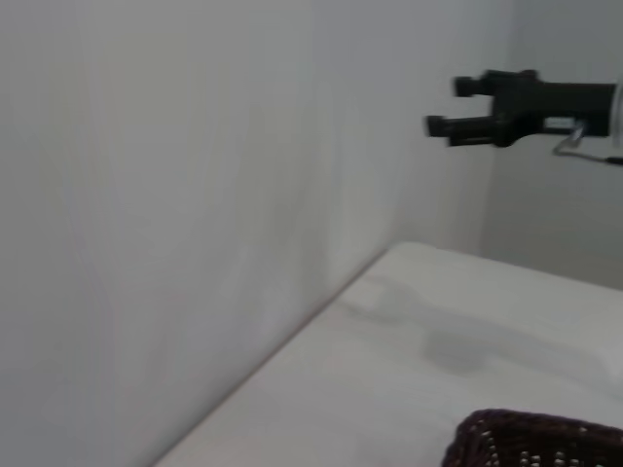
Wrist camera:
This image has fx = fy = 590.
- the depth at the surface at (x=325, y=392)?
- That's 0.475 m.
- What is the Euclidean distance between the surface at (x=325, y=392) and the surface at (x=369, y=409)?
- Just about 0.038 m.
- Where along the depth axis is the surface at (x=56, y=268), counting from the camera?
- Its depth is about 0.312 m.
